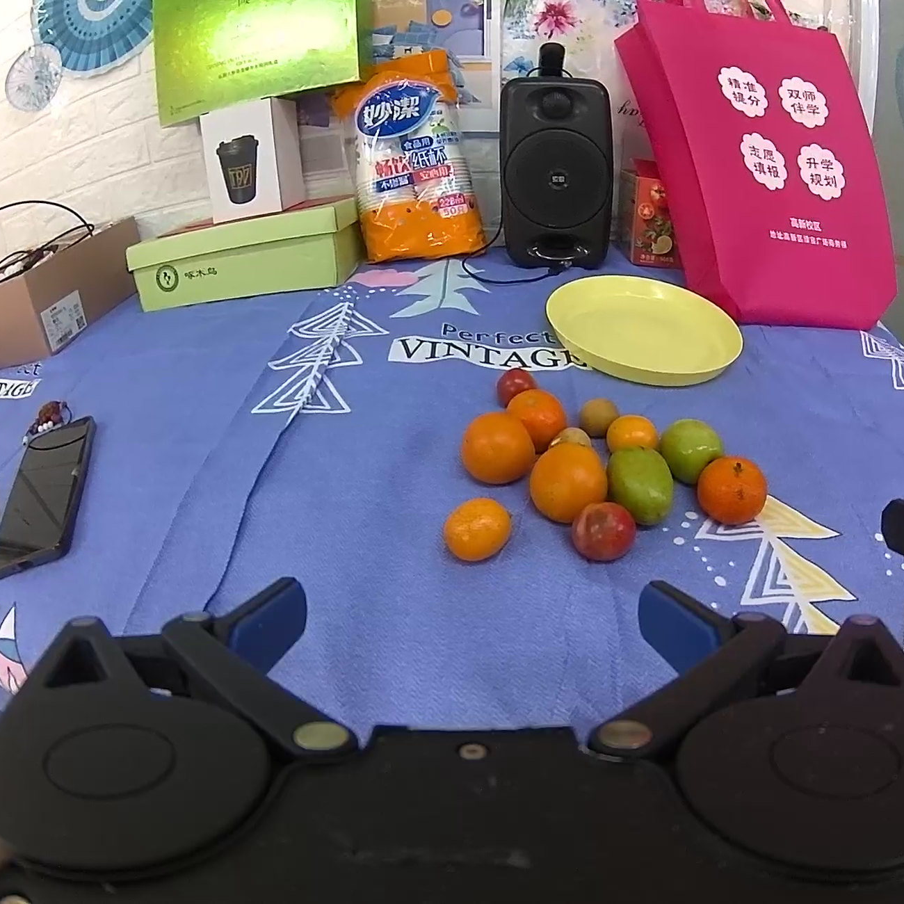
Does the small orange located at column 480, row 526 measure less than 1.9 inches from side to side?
Yes.
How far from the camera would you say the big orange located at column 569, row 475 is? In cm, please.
27.2 centimeters.
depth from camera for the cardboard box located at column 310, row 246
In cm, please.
52.6 centimeters.
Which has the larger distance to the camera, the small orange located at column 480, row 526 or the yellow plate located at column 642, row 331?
The yellow plate.
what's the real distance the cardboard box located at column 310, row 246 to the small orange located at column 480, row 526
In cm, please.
42.4 centimeters.
